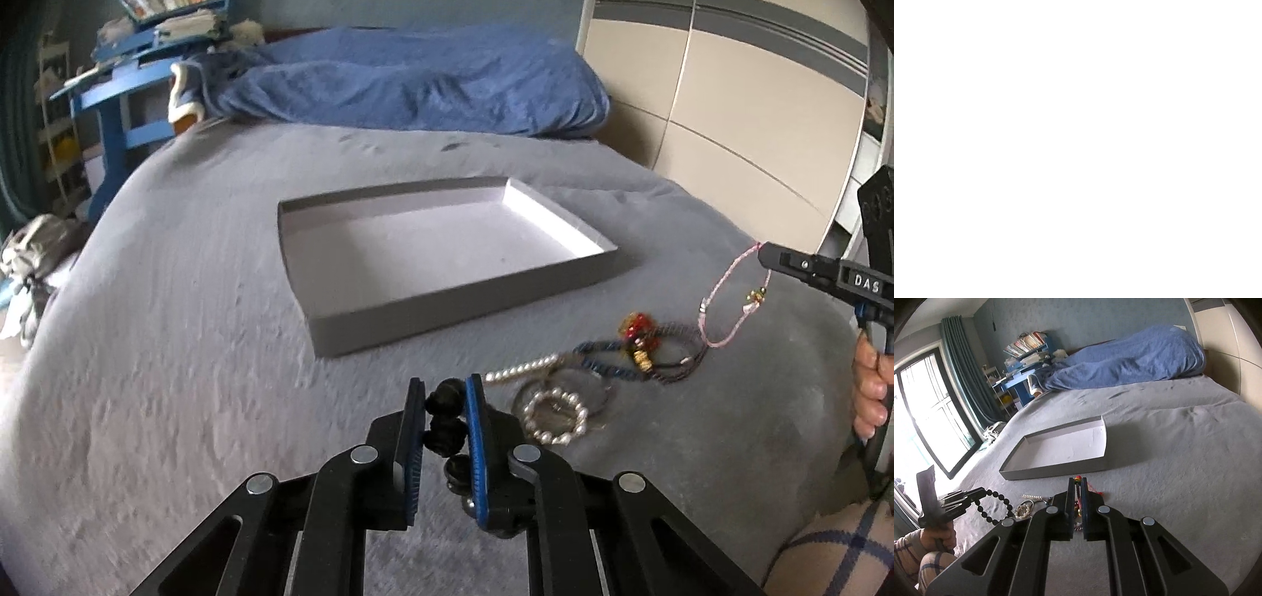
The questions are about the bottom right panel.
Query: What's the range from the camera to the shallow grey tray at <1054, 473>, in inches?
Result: around 12.2in
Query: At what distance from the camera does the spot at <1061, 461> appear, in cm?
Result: around 35.9cm
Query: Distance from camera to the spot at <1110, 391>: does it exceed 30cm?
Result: yes
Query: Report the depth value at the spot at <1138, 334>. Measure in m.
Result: around 0.799m
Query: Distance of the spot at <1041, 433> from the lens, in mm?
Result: around 481mm
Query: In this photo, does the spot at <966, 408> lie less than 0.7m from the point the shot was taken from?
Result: no
